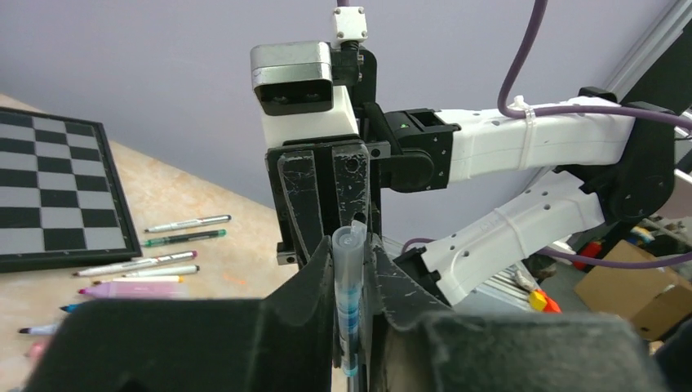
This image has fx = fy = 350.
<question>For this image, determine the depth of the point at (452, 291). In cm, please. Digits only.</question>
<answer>40.5</answer>
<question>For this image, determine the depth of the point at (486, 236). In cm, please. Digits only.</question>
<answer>40.0</answer>
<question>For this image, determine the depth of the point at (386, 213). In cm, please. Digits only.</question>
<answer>76.0</answer>
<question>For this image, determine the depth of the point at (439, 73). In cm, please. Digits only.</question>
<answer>61.5</answer>
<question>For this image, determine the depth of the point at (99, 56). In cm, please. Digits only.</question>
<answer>59.3</answer>
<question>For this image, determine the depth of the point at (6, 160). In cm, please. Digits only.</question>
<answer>42.4</answer>
